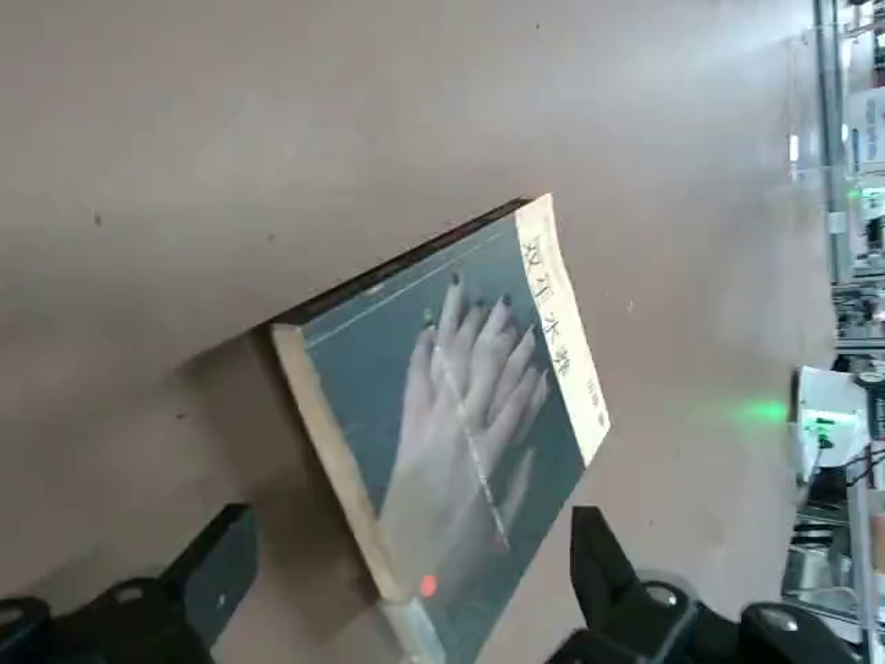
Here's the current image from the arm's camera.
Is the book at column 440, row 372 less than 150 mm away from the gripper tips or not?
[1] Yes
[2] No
1
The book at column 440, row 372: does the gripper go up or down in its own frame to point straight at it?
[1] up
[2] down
1
